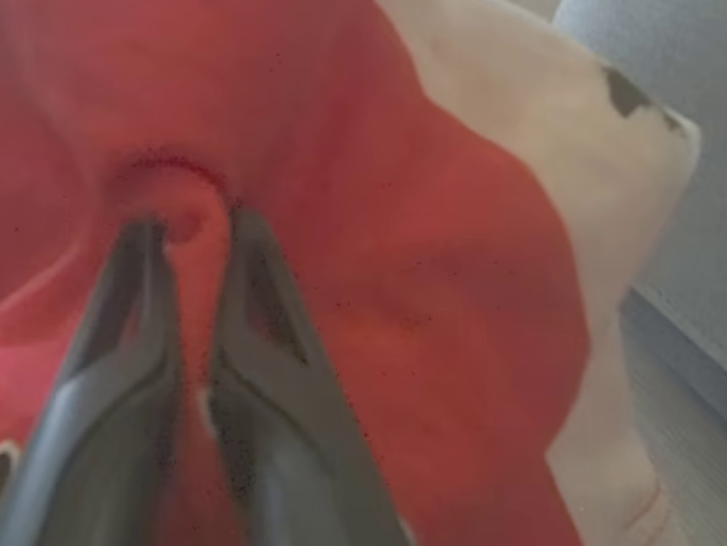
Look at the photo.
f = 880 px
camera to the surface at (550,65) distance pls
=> ~0.123 meters
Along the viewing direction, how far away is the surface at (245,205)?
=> ~0.093 meters
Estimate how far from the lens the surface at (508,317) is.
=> ~0.109 meters
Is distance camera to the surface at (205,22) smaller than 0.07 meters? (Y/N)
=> N
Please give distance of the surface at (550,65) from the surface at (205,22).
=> ~0.054 meters
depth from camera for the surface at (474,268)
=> ~0.106 meters
